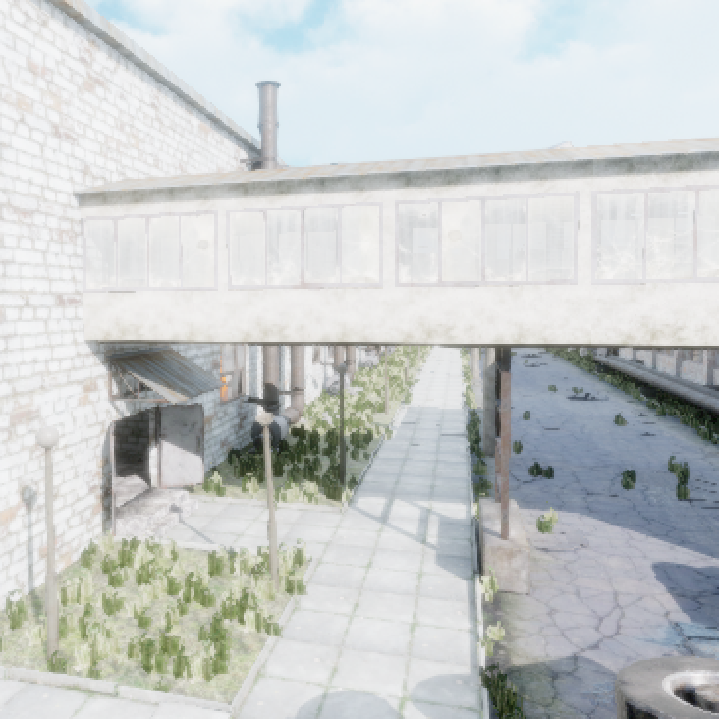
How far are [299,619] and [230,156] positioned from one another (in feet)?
51.1

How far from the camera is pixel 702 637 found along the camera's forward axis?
1074 centimetres

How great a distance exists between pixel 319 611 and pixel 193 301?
6.09 metres

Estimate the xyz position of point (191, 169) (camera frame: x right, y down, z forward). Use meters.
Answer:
(-4.95, -5.55, 17.62)

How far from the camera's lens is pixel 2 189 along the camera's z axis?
990 cm

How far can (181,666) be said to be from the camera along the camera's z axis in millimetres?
8786

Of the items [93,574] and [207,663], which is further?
[93,574]

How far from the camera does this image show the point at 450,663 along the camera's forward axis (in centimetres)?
962

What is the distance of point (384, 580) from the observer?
12242mm

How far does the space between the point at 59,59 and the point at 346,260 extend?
92.7 ft

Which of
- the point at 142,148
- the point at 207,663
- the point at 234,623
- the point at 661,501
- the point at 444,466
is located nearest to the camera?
the point at 207,663

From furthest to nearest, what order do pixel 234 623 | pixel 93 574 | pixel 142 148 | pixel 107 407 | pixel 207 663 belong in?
pixel 142 148
pixel 107 407
pixel 93 574
pixel 234 623
pixel 207 663

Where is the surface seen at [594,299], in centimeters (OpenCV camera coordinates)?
(379, -102, 1098)

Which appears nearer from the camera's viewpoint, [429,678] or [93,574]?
[429,678]

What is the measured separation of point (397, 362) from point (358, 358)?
3.94m

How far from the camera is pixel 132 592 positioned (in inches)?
442

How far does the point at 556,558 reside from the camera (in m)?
13.6

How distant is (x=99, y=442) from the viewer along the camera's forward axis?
13144 mm

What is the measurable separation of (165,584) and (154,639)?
152 centimetres

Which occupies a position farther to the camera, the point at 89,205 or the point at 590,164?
the point at 89,205

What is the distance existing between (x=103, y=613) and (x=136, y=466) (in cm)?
906

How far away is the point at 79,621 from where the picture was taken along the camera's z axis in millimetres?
9465

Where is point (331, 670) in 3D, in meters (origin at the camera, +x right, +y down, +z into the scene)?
(-0.47, 4.42, 9.22)
